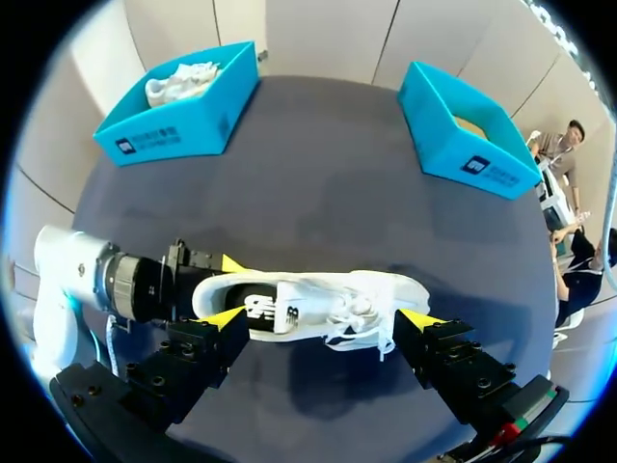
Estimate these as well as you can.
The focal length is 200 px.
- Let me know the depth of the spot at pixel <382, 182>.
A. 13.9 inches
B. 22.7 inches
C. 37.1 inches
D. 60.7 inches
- A.
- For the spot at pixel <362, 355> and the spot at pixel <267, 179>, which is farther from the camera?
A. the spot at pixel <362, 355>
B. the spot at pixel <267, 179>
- B.
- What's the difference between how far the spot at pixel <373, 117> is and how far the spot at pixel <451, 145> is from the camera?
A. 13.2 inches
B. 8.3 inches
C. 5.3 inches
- C.
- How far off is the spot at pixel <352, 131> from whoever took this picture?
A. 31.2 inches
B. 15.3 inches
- B.
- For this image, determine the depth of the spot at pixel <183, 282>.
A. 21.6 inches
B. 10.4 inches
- B.
